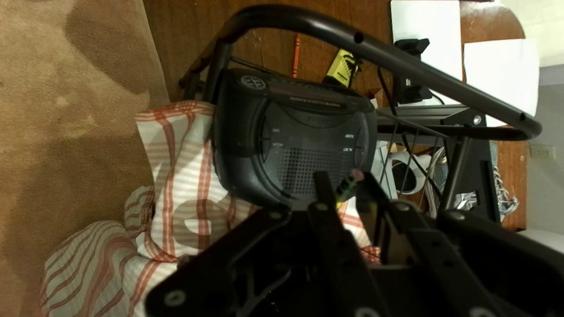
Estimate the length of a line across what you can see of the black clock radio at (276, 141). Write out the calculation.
Real size ≈ 13.3 cm
Edges: (213, 130), (373, 158)
Size in pixels = √((373 - 213)² + (158 - 130)²) = 162 px
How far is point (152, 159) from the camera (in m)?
0.280
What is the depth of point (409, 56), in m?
0.216
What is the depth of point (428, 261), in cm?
8.9
